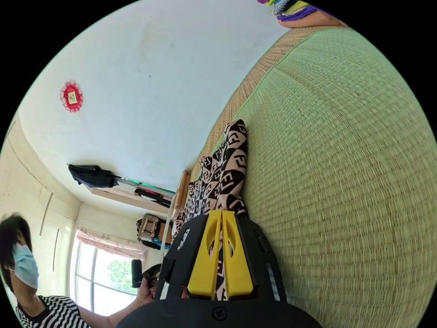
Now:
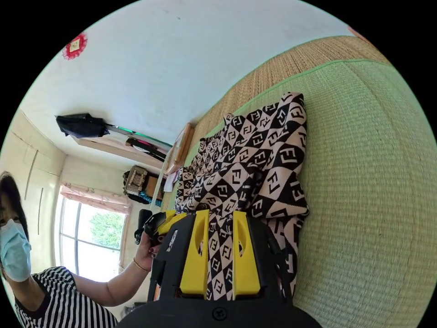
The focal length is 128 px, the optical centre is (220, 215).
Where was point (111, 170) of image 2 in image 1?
[124, 218]
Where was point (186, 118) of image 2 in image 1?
[181, 166]
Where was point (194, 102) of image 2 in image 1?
[184, 151]
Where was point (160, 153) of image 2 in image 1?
[166, 200]
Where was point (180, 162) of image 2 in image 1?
[180, 207]
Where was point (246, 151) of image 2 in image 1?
[210, 185]
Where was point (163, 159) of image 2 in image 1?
[168, 206]
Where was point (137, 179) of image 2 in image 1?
[149, 226]
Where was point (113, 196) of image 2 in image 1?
[128, 243]
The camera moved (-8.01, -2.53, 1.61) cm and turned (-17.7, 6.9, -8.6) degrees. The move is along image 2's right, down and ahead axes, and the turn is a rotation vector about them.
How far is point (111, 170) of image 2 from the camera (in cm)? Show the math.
Match in image 1: (124, 218)
Lens distortion: too large to triangulate
Depth ~ 202.0 cm
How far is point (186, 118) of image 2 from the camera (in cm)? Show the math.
Match in image 1: (181, 166)
Lens distortion: too large to triangulate
Depth ~ 64.3 cm
